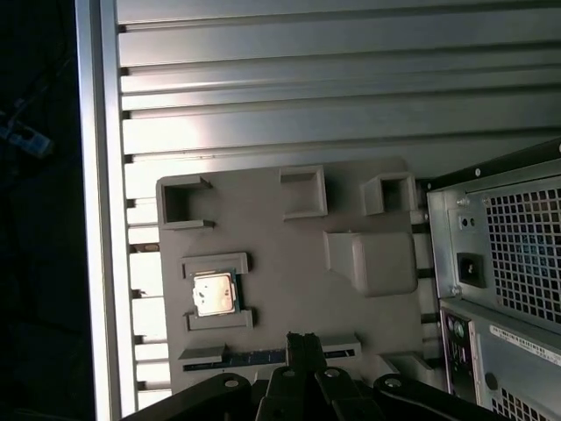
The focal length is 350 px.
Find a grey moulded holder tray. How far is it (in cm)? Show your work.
Pixel: (176, 192)
Opposite edges: (183, 176), (186, 228)
Size in pixels = √((186 − 183)² + (228 − 176)²) = 52 px
True size ≈ 3.9 cm
Depth = focal length × true size ÷ size in pixels = 350 × 3.9 ÷ 52 = 26.2 cm
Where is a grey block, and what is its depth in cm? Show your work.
Pixel: (242, 319)
Opposite edges: (187, 321), (252, 319)
Size in pixels = √((252 − 187)² + (321 − 319)²) = 65 px
True size ≈ 5.4 cm
Depth = focal length × true size ÷ size in pixels = 350 × 5.4 ÷ 65 = 29.1 cm
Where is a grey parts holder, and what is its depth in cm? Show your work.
Pixel: (369, 259)
Opposite edges: (370, 233), (370, 296)
Size in pixels = 296 − 233 = 63 px
True size ≈ 2.9 cm
Depth = focal length × true size ÷ size in pixels = 350 × 2.9 ÷ 63 = 16.1 cm
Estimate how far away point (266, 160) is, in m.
0.31
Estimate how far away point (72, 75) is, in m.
1.15
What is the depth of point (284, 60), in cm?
31.2
